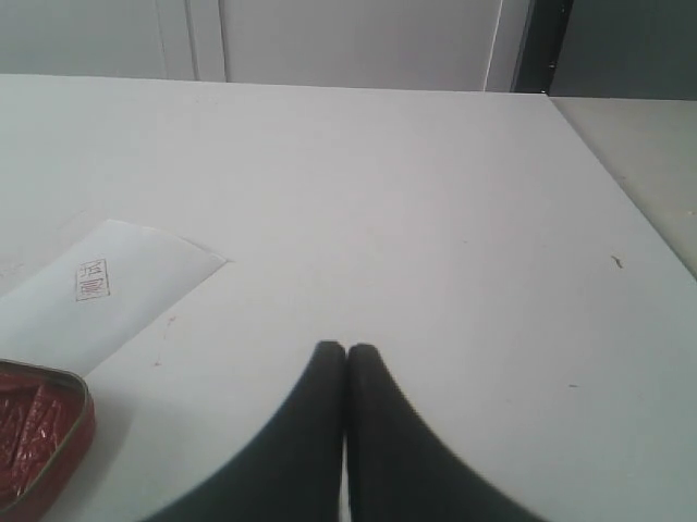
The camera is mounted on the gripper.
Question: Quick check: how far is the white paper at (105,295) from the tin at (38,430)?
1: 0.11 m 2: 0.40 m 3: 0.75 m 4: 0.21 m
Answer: 1

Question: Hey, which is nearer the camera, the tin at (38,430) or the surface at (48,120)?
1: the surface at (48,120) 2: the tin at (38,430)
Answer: 2

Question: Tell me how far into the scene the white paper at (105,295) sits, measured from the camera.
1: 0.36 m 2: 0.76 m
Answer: 1

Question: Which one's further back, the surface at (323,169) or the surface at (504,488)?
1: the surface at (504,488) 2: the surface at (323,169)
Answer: 2

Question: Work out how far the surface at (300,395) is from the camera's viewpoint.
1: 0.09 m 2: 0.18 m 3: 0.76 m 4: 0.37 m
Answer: 1

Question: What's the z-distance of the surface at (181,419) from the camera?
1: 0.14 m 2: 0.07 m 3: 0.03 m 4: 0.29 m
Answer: 4

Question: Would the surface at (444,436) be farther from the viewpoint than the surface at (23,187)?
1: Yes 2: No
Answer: 2

